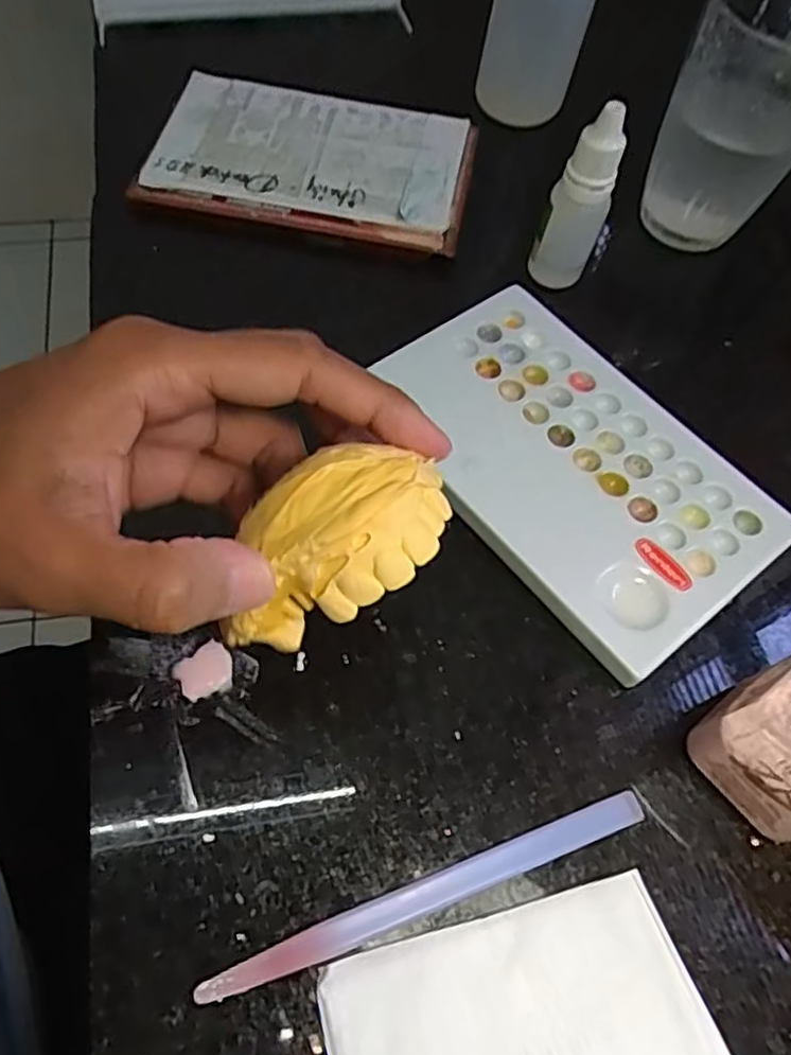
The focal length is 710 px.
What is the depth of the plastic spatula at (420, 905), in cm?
20.6
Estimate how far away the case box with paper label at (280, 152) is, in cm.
33.9
